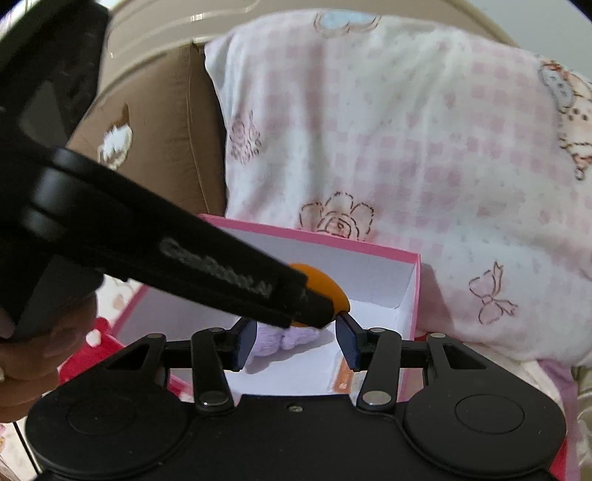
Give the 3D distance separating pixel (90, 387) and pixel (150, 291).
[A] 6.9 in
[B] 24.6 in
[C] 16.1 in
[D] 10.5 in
D
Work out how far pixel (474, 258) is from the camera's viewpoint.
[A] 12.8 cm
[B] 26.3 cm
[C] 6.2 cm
B
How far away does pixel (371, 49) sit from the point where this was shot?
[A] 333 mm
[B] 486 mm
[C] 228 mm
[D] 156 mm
C
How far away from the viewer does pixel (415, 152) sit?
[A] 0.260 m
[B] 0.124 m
A
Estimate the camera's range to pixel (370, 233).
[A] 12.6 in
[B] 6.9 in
A
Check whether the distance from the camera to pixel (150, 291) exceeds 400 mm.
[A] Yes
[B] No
B
